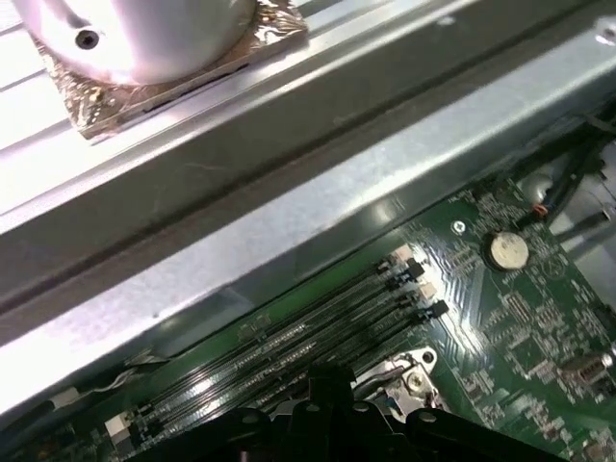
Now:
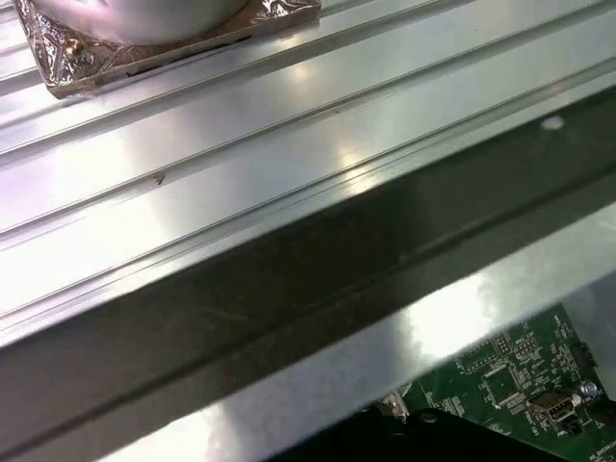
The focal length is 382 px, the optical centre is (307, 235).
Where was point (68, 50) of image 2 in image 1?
[92, 97]
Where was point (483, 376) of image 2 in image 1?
[508, 347]
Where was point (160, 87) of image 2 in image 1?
[174, 118]
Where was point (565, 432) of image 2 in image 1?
[603, 397]
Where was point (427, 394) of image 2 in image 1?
[454, 369]
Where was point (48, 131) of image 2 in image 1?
[80, 168]
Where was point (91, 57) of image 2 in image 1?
[112, 100]
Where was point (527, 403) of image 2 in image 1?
[558, 370]
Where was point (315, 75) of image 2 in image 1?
hidden
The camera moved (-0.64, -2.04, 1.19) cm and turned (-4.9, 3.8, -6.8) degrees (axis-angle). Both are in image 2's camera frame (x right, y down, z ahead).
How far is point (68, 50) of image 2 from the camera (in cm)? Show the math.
In image 1: (92, 97)
Lens distortion: small
With the camera's turn undone = (92, 97) rotated by (4.9, -3.8, 6.8) degrees = (70, 24)
Disparity in y = 24 - 50 = -26 px
Pixels from centre = 24 - 235 = -211 px
Depth = (focal length * move down - pixels from centre * move ahead) / disparity = (382 * (-2.04) - (-211) * 1.19) / (-26) = (-779.28 - (-251.09)) / (-26) = -528.19 / (-26) = 20.3 cm
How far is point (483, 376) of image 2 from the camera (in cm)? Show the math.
In image 1: (508, 347)
Lens distortion: small
With the camera's turn undone = (508, 347) rotated by (4.9, -3.8, 6.8) degrees = (461, 330)
Disparity in y = 330 - 376 = -46 px
Pixels from centre = 330 - 235 = 95 px
Depth = (focal length * move down - pixels from centre * move ahead) / disparity = (382 * (-2.04) - 95 * 1.19) / (-46) = (-779.28 - 113.05) / (-46) = -892.33 / (-46) = 19.4 cm
